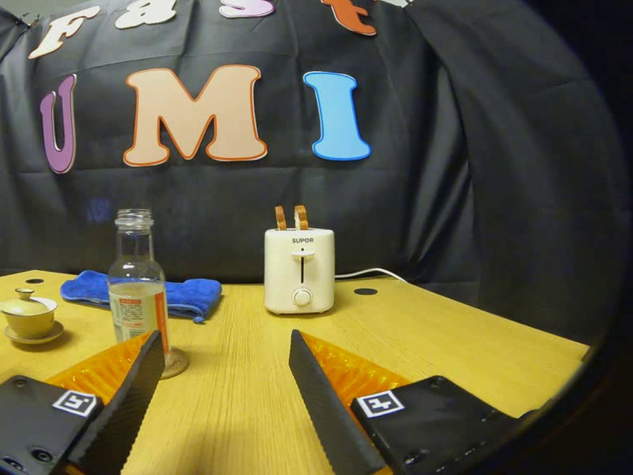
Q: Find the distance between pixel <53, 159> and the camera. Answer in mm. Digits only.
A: 483
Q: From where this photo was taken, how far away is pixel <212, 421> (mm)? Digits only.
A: 177
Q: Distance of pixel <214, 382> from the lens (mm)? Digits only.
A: 248
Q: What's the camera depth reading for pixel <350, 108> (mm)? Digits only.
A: 707
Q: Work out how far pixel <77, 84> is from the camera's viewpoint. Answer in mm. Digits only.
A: 458
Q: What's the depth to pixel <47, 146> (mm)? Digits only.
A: 471
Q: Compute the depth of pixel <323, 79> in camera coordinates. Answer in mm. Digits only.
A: 684
